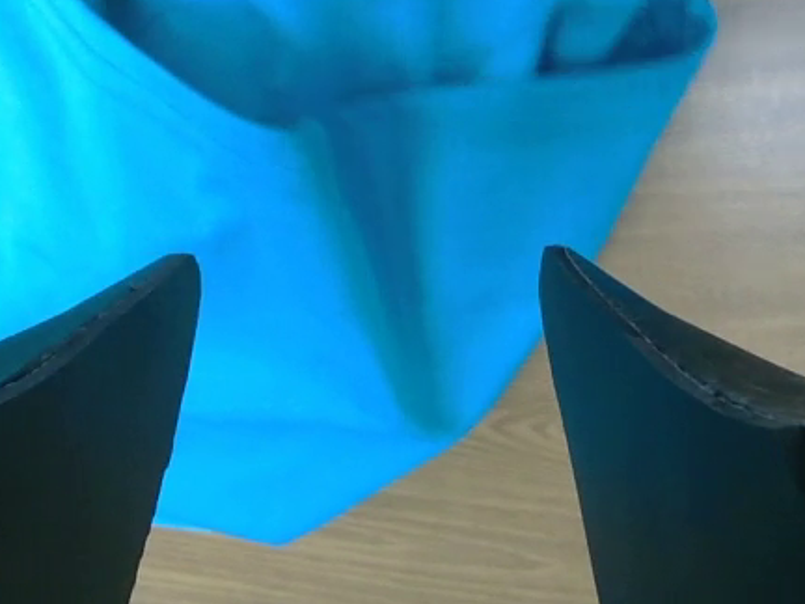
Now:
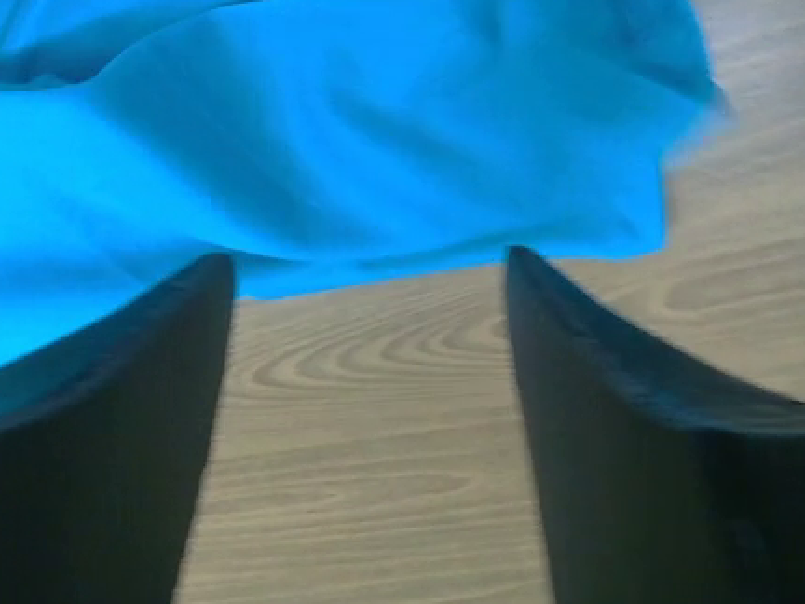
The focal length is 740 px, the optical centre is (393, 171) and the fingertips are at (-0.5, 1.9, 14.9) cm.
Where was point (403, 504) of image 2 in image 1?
[465, 570]
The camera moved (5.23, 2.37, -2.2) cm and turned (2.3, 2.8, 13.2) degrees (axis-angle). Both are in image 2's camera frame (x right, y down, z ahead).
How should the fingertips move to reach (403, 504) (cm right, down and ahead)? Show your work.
Match in image 1: (465, 570)
Lens distortion: small
Without the rotation = (465, 570) rotated by (-2.3, -2.8, -13.2) degrees = (524, 583)
Disparity in x = 524 − 403 = 121 px
Pixels from centre = 524 − 393 = 131 px
Depth = (focal length × move right − pixels from centre × move ahead) / disparity = (740 × 5.23 − 131 × (-2.2)) / 121 = (3870.2 − (-288.2)) / 121 = 4158.4 / 121 = 34.4 cm
Right of the camera = (x − centre x) × depth / focal length = (403 − 393) × 34.4 / 740 = 0.5 cm
Down from the camera = (y − centre y) × depth / focal length = (504 − 171) × 34.4 / 740 = 15.5 cm
From the fingertips = (right, down, depth) − fingertips = (0.5, 15.5, 34.4) − (-0.5, 1.9, 14.9) = (1.0, 13.6, 19.5) cm
Is that point where the fingertips would close? no
